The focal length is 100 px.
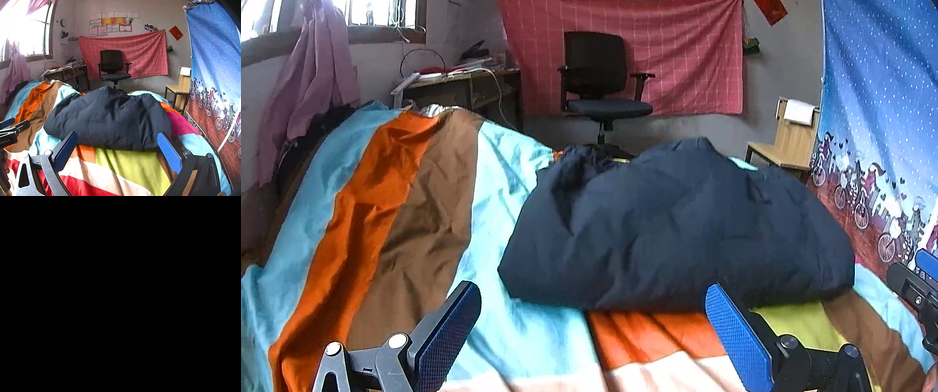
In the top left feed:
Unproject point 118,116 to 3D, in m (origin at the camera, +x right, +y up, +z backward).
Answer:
(-0.005, -0.056, -0.292)

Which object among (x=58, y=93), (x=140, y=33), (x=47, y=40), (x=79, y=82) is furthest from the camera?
(x=79, y=82)

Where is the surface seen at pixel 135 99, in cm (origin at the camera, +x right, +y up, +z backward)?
(6.5, -0.5, -40.8)

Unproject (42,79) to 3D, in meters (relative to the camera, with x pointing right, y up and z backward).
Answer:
(-0.951, 0.244, -0.883)

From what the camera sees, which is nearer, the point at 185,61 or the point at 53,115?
the point at 53,115

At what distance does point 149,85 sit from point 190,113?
4.361 feet

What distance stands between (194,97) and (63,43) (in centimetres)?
225.0

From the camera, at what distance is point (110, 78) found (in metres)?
1.520

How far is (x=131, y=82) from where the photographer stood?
83.88 inches

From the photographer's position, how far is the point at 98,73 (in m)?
1.957

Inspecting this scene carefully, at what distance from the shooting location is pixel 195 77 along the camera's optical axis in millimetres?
842

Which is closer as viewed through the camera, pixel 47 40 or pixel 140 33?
pixel 47 40

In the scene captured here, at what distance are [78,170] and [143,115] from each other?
0.274m

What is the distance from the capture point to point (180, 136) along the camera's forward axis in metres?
0.328

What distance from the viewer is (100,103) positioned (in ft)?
1.046

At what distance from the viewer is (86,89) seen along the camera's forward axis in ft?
7.191

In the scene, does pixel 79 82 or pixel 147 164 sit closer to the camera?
pixel 147 164

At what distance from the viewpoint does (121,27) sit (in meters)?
1.660

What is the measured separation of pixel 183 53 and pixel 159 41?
27.96 inches

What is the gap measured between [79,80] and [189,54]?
286.7 centimetres

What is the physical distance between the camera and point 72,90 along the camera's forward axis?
2.331ft

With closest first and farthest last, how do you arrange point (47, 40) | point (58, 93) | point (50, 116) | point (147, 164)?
point (147, 164), point (50, 116), point (58, 93), point (47, 40)

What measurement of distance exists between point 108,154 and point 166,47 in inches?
90.63
